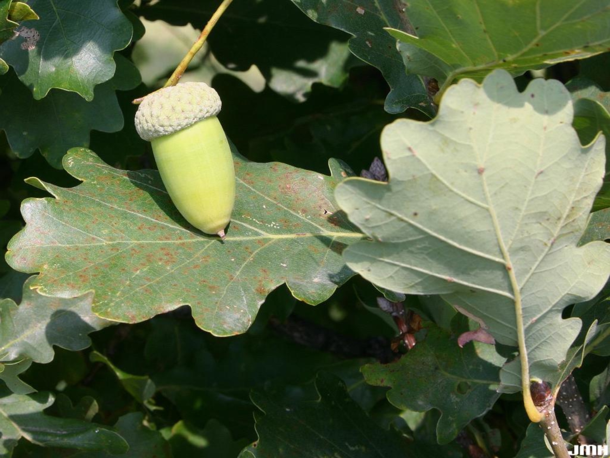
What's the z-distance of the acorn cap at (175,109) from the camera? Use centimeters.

About 20.6 cm

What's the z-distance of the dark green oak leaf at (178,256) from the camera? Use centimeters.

About 21.1 cm

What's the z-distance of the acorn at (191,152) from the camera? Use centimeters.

About 20.7 cm

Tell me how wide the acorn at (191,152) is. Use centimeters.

About 1.5 cm

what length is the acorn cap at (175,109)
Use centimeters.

About 1.8 cm

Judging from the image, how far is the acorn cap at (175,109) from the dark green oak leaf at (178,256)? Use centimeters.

About 3.0 cm

